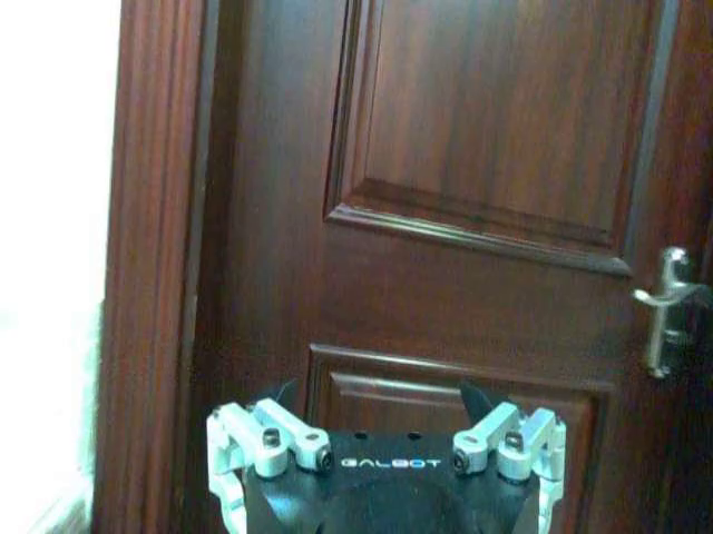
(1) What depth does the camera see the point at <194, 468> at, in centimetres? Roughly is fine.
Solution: 38
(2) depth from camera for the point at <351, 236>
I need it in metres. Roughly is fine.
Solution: 0.46
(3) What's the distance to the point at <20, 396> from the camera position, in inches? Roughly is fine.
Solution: 14
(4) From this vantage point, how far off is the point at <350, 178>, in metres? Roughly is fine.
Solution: 0.45
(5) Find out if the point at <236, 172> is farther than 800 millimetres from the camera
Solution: No.
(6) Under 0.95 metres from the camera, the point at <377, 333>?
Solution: Yes.
